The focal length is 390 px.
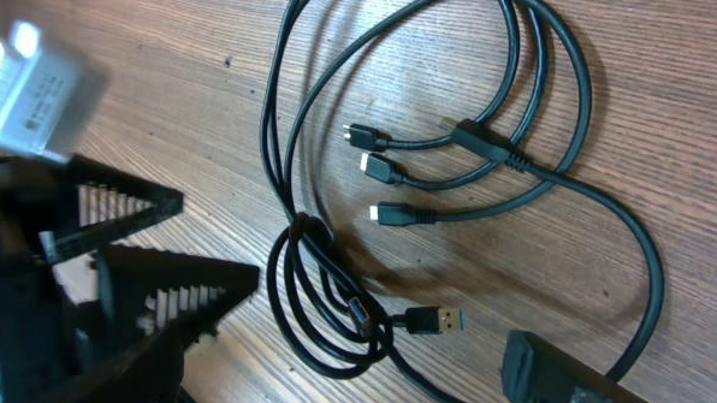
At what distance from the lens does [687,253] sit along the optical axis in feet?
0.590

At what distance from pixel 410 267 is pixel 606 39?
0.163m

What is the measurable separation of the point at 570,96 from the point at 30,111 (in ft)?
0.759

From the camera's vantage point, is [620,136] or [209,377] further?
[209,377]

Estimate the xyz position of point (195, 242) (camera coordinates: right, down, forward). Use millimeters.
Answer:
(-165, 41, 389)

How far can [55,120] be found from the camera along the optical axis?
0.450 feet

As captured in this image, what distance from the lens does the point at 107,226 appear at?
0.221 meters

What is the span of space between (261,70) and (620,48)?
0.242 m

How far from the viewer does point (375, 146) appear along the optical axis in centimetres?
25.8

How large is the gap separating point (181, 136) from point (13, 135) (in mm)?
266

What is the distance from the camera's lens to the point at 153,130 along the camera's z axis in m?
0.411

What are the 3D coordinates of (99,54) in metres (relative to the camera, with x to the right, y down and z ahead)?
(-0.313, -0.177, 0.461)

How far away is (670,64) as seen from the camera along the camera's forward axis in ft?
0.580

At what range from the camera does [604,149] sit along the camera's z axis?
19.3cm

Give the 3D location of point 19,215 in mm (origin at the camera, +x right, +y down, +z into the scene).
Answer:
(-140, 6, 156)

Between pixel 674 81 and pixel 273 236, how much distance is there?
272mm

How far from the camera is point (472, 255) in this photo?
235mm

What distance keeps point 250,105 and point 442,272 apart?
20.6cm

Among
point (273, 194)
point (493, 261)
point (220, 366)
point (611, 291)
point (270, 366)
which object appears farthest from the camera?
point (220, 366)

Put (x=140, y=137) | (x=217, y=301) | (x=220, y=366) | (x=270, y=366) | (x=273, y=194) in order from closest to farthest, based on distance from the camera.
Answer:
(x=217, y=301), (x=273, y=194), (x=270, y=366), (x=220, y=366), (x=140, y=137)

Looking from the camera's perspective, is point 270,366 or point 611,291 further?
point 270,366

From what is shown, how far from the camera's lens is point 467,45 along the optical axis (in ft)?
0.736

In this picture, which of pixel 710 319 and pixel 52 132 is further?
pixel 710 319
